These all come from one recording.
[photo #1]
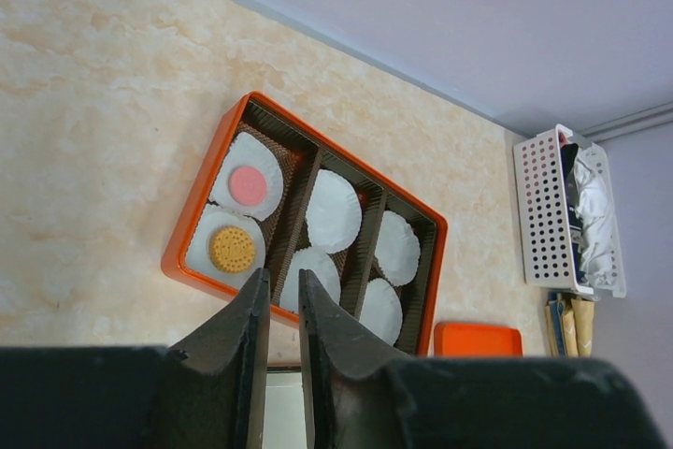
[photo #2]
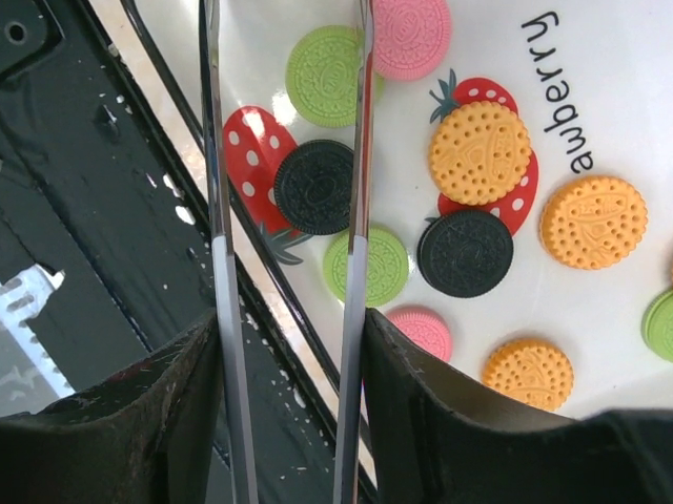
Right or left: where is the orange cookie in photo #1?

left

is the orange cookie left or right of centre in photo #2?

right

